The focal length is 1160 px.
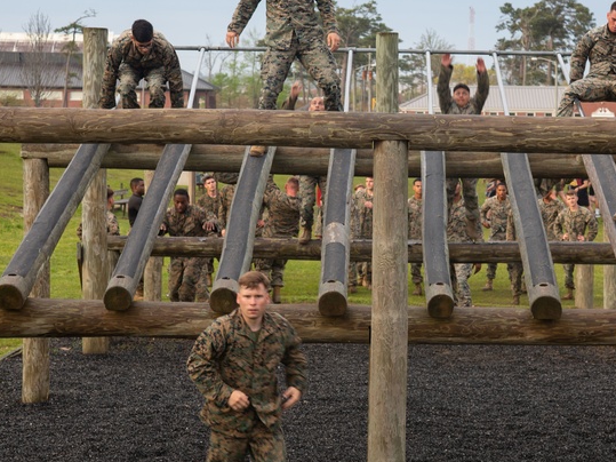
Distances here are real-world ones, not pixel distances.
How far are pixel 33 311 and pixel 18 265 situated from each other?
1.53ft

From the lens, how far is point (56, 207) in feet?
30.4

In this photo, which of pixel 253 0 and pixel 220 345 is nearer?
pixel 220 345

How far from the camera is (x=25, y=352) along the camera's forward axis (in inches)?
456

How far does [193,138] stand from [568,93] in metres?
5.96

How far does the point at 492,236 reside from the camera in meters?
21.3

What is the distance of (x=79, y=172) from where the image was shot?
979 centimetres

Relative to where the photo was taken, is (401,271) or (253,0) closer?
(401,271)

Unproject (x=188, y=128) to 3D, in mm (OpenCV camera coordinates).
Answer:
(-751, -642, 7355)

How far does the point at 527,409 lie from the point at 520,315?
3.83m

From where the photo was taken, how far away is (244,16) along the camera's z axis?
11790mm

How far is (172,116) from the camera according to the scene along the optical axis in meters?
7.33

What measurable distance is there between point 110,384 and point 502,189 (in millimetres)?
10135

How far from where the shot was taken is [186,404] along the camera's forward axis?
1150cm

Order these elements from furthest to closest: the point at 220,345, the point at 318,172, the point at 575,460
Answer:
the point at 318,172 > the point at 575,460 > the point at 220,345

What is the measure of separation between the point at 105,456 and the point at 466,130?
426 centimetres

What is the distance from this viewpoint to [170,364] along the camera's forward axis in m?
13.9

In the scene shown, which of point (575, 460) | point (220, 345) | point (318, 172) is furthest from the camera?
point (318, 172)

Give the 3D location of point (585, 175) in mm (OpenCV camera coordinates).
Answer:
(2695, -540, 11122)

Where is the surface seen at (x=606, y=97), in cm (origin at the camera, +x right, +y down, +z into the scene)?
(326, -146, 1254)

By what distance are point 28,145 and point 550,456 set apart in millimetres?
6806

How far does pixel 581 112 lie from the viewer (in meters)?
13.3

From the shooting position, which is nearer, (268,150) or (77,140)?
(77,140)
